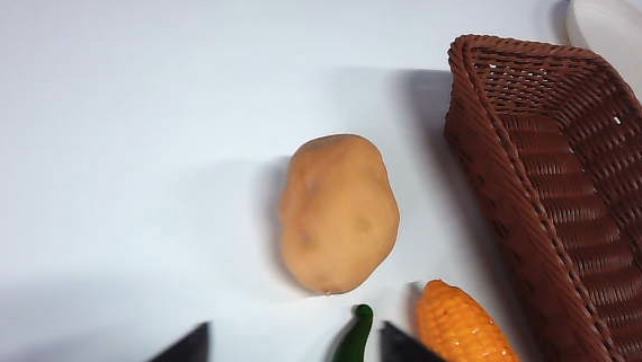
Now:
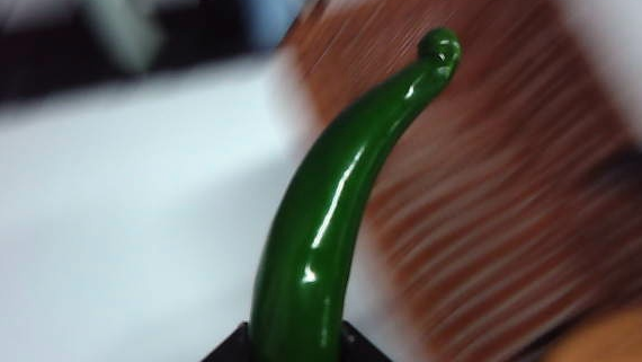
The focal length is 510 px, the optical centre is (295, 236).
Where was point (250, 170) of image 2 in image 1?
[364, 70]
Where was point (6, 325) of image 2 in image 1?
[93, 152]
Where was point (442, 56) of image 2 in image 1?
moved
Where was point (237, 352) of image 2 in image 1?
on the gripper
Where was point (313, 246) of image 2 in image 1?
moved
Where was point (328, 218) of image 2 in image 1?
moved
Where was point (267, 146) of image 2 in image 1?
[382, 50]
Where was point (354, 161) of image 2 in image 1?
moved
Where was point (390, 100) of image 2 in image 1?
moved
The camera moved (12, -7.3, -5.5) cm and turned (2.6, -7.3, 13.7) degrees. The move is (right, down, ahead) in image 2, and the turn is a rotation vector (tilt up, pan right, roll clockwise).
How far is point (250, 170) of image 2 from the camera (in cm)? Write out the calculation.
Match in image 1: (364, 70)
Lens distortion: small
Without the rotation = (364, 70) rotated by (-2.6, 7.3, -13.7) degrees = (390, 73)
Parallax in x = 390 − 250 = 140 px
Pixels from centre = 390 − 295 = 95 px
Depth = (focal length × move right − pixels from centre × move ahead) / parallax = (510 × 12 − 95 × (-5.5)) / 140 = (6120 − (-522.5)) / 140 = 6642.5 / 140 = 47.4 cm
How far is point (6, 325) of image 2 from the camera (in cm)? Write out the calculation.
Match in image 1: (93, 152)
Lens distortion: small
Without the rotation = (93, 152) rotated by (-2.6, 7.3, -13.7) degrees = (155, 219)
Parallax in x = 155 − 6 = 149 px
Pixels from centre = 155 − 295 = -140 px
Depth = (focal length × move right − pixels from centre × move ahead) / parallax = (510 × 12 − (-140) × (-5.5)) / 149 = (6120 − 770) / 149 = 5350 / 149 = 35.9 cm
